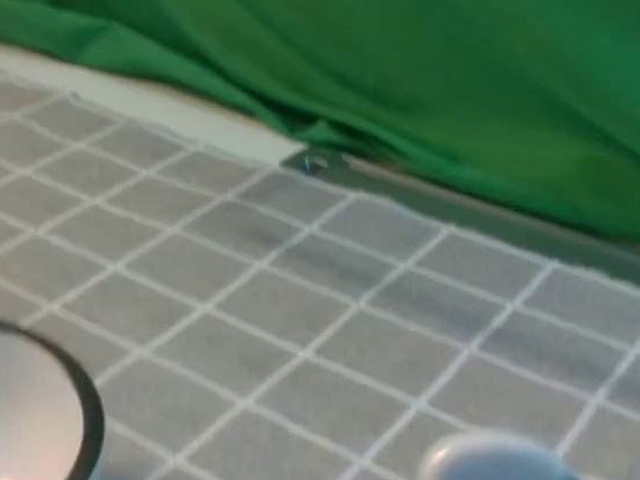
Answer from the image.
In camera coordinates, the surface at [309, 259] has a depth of 44.4 cm.
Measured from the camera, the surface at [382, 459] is 34.3 cm away.
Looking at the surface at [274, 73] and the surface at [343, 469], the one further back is the surface at [274, 73].
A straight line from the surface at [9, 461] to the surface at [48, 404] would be 1.9 cm long.
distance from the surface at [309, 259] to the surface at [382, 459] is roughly 12.2 cm
